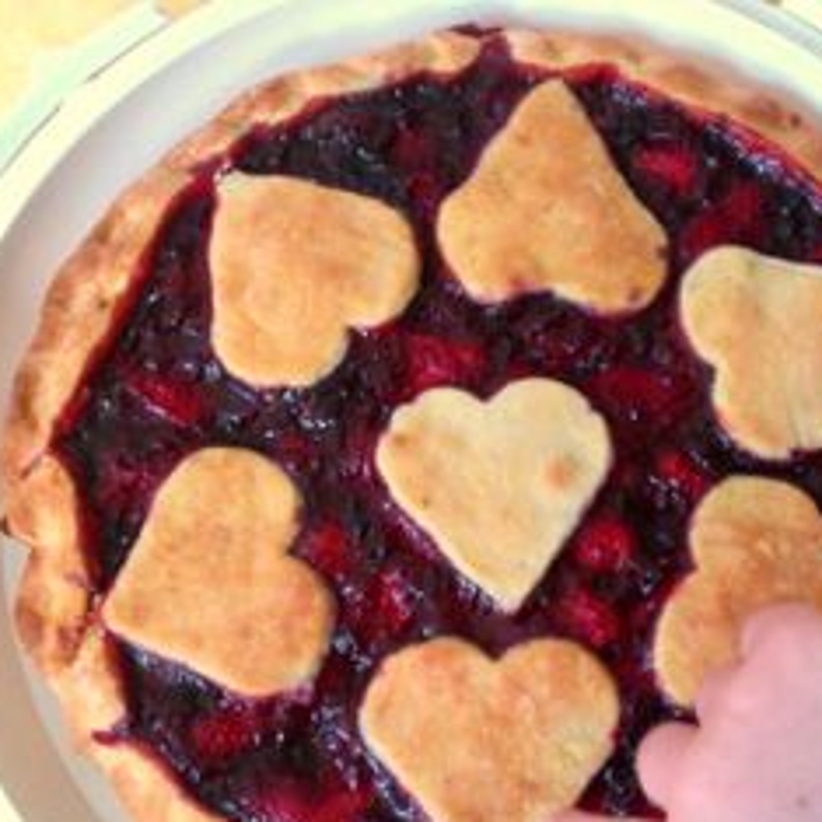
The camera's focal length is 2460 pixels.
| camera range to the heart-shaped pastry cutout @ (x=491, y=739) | 0.660 m |
